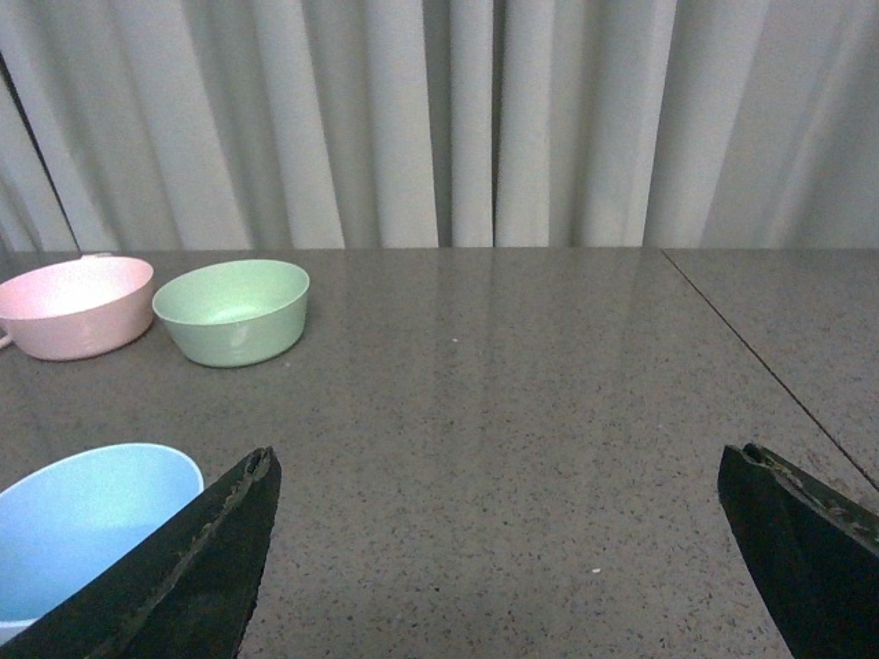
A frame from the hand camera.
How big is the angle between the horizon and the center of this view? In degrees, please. ~29°
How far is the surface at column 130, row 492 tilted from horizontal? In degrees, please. ~76°
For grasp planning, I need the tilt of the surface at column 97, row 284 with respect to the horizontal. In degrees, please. ~61°
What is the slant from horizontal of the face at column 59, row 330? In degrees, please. ~76°
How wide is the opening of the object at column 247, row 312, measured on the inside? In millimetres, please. ~113 mm
